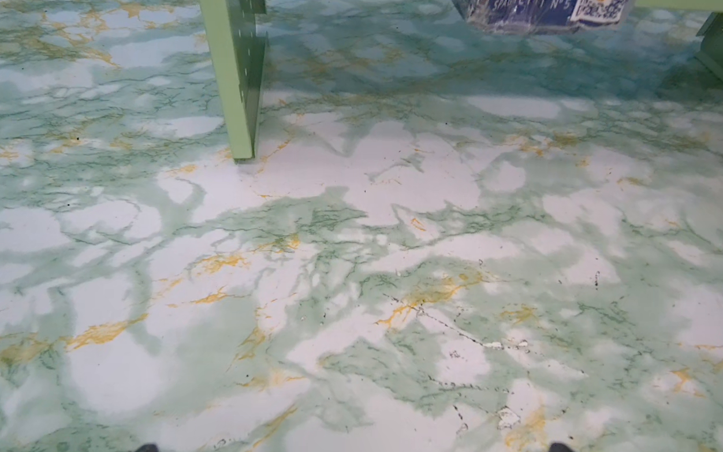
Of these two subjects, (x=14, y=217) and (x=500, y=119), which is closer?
(x=14, y=217)

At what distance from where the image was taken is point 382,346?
0.21 meters

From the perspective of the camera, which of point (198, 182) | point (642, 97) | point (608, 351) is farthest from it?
point (642, 97)

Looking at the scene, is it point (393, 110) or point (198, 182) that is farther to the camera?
point (393, 110)

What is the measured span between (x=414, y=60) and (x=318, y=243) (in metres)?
0.23

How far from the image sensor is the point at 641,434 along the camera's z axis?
0.19 meters

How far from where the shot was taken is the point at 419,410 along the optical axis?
190mm

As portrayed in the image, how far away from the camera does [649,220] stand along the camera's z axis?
289 mm

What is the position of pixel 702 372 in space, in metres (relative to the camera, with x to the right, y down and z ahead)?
(0.189, 0.077, 0.218)

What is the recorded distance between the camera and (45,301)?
203 millimetres

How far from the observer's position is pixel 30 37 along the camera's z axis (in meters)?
0.35

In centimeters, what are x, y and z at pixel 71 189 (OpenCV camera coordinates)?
(-19.1, -2.3, 25.2)

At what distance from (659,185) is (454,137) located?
16.4 centimetres

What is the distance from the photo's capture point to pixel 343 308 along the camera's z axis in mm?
220

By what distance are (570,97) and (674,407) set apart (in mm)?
270

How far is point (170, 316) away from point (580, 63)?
0.45m

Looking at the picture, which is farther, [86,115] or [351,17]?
[351,17]

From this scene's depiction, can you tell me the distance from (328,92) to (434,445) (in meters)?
0.27

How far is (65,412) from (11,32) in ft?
1.18

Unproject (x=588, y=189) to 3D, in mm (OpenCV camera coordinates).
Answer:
(172, -25, 302)

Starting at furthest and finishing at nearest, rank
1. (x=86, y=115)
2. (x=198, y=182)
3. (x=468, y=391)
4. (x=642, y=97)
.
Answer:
1. (x=642, y=97)
2. (x=86, y=115)
3. (x=198, y=182)
4. (x=468, y=391)

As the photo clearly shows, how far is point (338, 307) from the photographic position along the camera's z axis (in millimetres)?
220

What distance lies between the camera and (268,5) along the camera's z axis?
17.17 inches
